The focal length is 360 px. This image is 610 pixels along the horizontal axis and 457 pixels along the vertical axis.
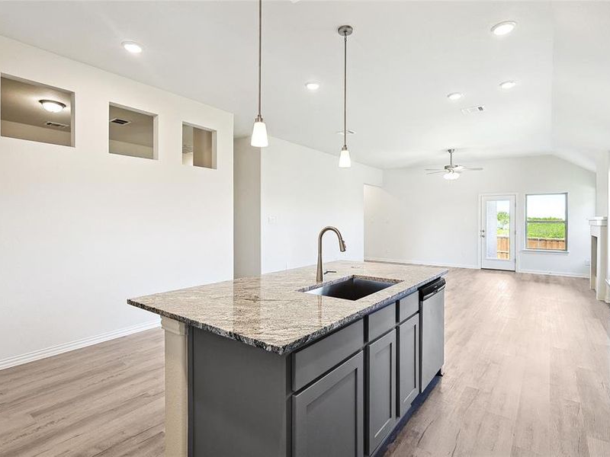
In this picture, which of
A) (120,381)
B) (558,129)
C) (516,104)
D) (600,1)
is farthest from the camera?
(558,129)

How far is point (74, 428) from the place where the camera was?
83.8 inches

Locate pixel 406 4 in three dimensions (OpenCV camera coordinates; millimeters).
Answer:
(694, -1531, 2432)

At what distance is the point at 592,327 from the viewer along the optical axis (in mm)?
4128

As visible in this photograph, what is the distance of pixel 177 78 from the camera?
376 centimetres

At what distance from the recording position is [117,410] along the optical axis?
7.65ft

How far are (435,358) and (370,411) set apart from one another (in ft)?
3.60

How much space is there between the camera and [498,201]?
8.67m

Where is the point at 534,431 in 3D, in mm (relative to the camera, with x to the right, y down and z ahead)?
(1374, 1214, 2133)

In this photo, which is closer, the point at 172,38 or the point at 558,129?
the point at 172,38

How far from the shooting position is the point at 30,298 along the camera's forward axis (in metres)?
3.13

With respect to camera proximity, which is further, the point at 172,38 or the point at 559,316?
the point at 559,316

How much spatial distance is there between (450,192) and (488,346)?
640cm

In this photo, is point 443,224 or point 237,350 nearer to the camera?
point 237,350

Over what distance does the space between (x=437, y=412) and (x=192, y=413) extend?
160 centimetres

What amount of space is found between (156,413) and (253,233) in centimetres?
400

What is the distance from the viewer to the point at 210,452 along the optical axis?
153cm

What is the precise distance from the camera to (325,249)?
761cm

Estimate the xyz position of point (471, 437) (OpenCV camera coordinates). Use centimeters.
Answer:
(97, 122, 207)

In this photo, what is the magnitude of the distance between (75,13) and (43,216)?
1.71 meters

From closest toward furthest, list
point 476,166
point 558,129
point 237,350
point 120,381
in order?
point 237,350, point 120,381, point 558,129, point 476,166

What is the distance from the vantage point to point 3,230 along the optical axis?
116 inches

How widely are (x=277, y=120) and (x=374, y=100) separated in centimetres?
158
